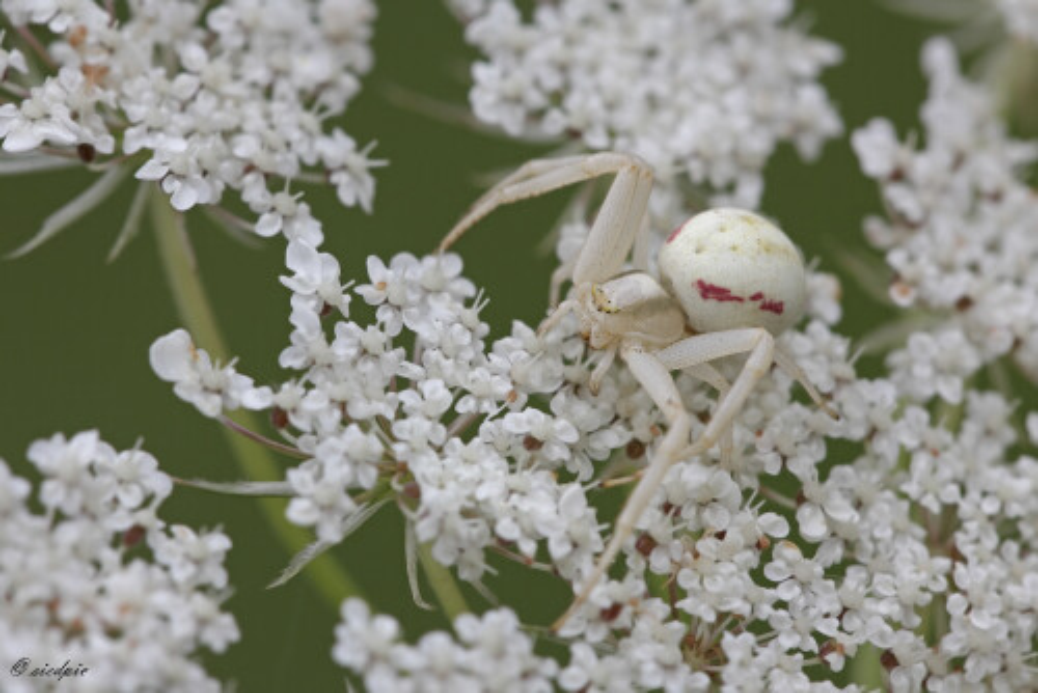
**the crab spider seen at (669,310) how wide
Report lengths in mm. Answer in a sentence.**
To grasp the crab spider seen at (669,310), the gripper must open about 14 millimetres.

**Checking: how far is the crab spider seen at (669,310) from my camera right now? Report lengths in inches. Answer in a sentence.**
In this image, the depth of the crab spider seen at (669,310) is roughly 3.8 inches.

